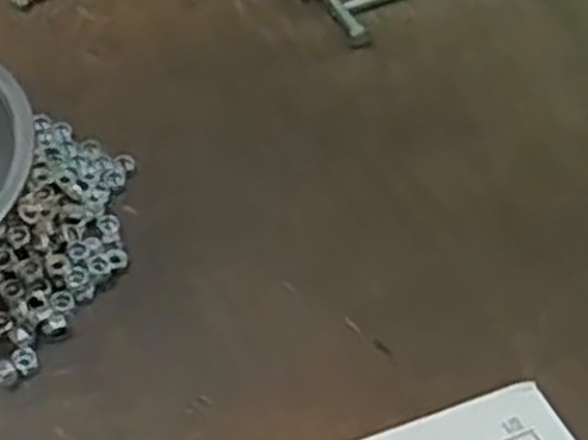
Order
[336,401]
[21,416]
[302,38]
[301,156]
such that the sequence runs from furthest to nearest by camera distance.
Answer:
[302,38] → [301,156] → [336,401] → [21,416]

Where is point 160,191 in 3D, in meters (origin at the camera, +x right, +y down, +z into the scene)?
(-0.077, -0.017, 0.539)

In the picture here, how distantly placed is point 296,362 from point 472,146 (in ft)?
0.718

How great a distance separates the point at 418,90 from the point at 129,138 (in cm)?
20.9

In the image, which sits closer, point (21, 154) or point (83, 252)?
point (21, 154)

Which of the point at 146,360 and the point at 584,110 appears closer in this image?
the point at 146,360

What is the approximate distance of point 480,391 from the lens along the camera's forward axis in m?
0.494

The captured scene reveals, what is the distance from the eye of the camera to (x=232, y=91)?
2.008 feet

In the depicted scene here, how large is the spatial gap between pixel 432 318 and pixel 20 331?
0.220m

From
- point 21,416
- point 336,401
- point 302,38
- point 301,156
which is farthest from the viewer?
point 302,38

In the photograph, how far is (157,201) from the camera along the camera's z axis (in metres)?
0.534

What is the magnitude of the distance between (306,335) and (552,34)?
374mm

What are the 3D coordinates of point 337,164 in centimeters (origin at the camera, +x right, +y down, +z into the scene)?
(2.7, -3.5, 59.5)

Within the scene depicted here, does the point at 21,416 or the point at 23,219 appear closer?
the point at 21,416

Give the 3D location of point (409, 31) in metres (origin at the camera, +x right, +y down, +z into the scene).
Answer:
(0.084, -0.140, 0.703)

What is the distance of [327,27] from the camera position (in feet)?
2.222

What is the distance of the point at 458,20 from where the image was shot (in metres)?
0.725

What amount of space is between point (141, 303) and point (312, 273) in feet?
0.318

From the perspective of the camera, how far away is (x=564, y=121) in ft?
2.172

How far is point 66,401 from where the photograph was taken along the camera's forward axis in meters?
0.441

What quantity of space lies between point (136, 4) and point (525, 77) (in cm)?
28.4

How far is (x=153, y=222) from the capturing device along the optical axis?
20.53 inches

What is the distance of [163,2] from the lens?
67.0 cm
